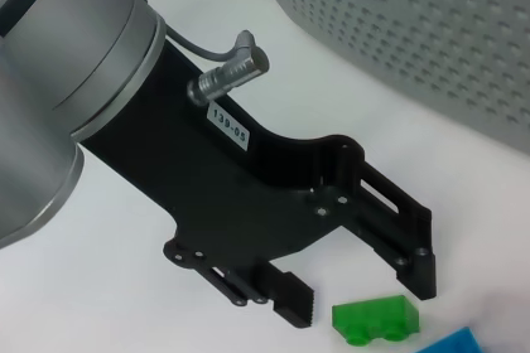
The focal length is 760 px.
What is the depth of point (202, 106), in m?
0.246
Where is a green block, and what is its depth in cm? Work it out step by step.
Location: (386, 318)
Edge pixels: (334, 328), (418, 315)
Size in pixels = sqrt((418 - 334)**2 + (328 - 315)**2) = 85 px
Real size ~ 3.3 cm
Distance = focal length * real size / size in pixels = 760 * 3.3 / 85 = 29.5 cm
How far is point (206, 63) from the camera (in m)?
0.520
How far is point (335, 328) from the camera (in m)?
0.318
